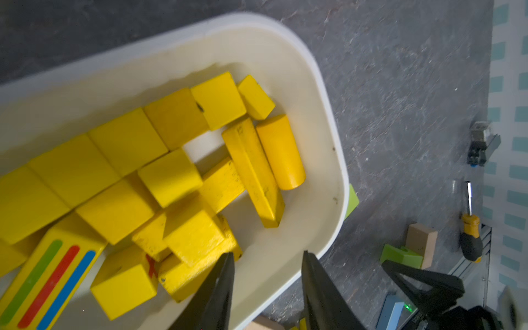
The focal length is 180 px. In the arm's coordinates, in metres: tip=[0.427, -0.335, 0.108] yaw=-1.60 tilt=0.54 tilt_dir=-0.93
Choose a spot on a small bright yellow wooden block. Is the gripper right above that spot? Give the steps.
Small bright yellow wooden block: at (123, 286)
Where the gripper would land: (228, 206)
Error right in the image: about -0.076 m
Error up in the image: about -0.030 m
Image right, in the arm's axes = (cos(yaw), sin(yaw)) = (cos(-1.60), sin(-1.60)) = (-0.029, -1.000)
Image up, in the arm's axes = (-sin(yaw), cos(yaw)) = (1.000, -0.029)
Move = error right * image right + error up * image up = -0.076 * (-0.029, -1.000) + (-0.030) * (1.000, -0.029) = (-0.028, 0.077) m
New position = tip + move = (0.427, -0.335) + (-0.028, 0.077) = (0.399, -0.258) m
Distance to move = sqrt((-0.028)^2 + 0.077^2) = 0.082 m
Lined up (within 0.02 m)? 0.082 >= 0.02, so no
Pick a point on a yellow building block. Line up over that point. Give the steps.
Yellow building block: at (74, 168)
Where the gripper would land: (228, 206)
Error right in the image: about -0.091 m
Error up in the image: about 0.045 m
Image right, in the arm's axes = (cos(yaw), sin(yaw)) = (cos(-1.60), sin(-1.60)) = (-0.029, -1.000)
Image up, in the arm's axes = (-sin(yaw), cos(yaw)) = (1.000, -0.029)
Move = error right * image right + error up * image up = -0.091 * (-0.029, -1.000) + 0.045 * (1.000, -0.029) = (0.048, 0.090) m
New position = tip + move = (0.427, -0.335) + (0.048, 0.090) = (0.475, -0.245) m
Distance to move = sqrt(0.048^2 + 0.090^2) = 0.102 m
Lined up before the move (within 0.02 m)? 0.102 >= 0.02, so no
